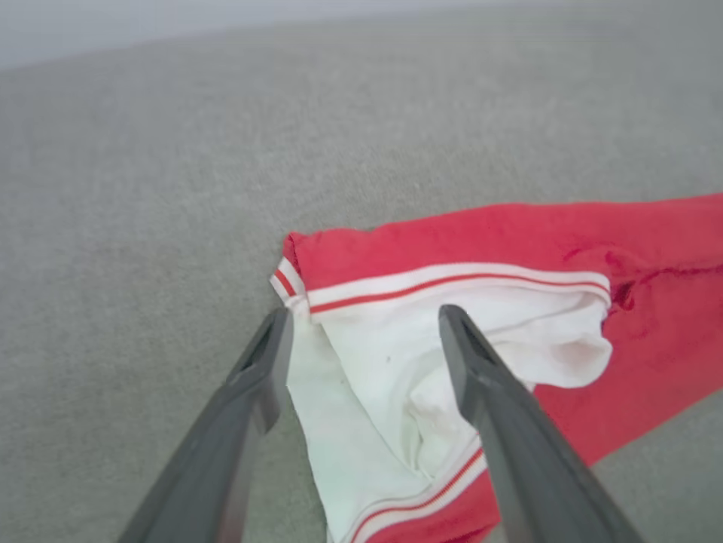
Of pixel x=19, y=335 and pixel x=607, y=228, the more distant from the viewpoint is pixel x=607, y=228.
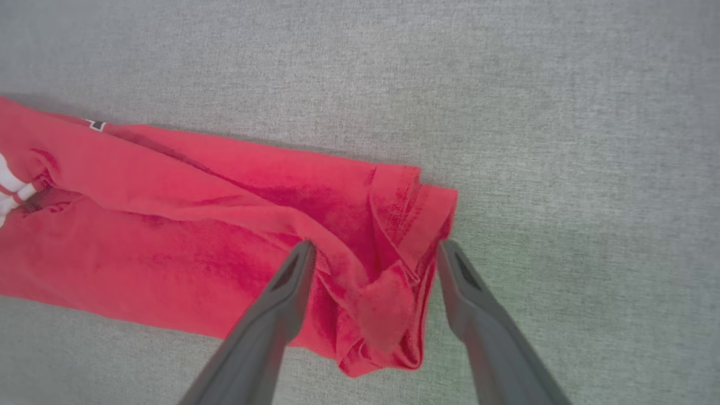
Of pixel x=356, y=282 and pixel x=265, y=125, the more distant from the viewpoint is pixel x=265, y=125.
